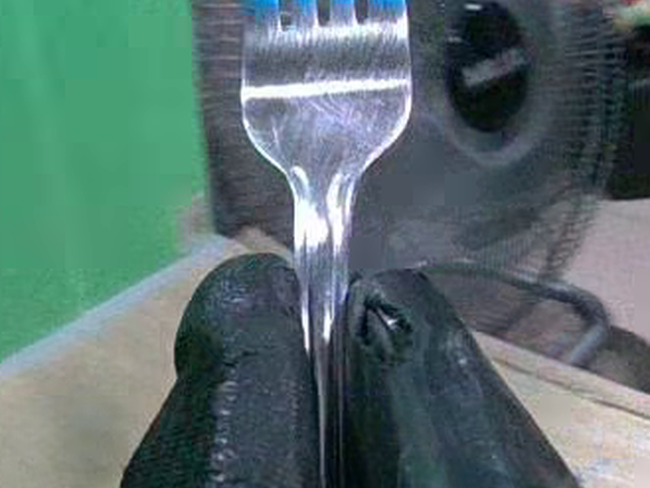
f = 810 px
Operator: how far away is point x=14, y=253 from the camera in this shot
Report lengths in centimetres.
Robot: Roughly 38.2 cm.
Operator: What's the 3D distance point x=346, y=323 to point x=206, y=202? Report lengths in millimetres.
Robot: Roughly 399 mm.
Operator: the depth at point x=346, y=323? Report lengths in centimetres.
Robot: Roughly 8.8 cm.
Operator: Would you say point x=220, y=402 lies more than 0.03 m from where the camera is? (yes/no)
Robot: Yes.
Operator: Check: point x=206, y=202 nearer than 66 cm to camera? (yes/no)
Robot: Yes.
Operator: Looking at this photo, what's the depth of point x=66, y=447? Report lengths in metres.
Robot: Roughly 0.343 m.
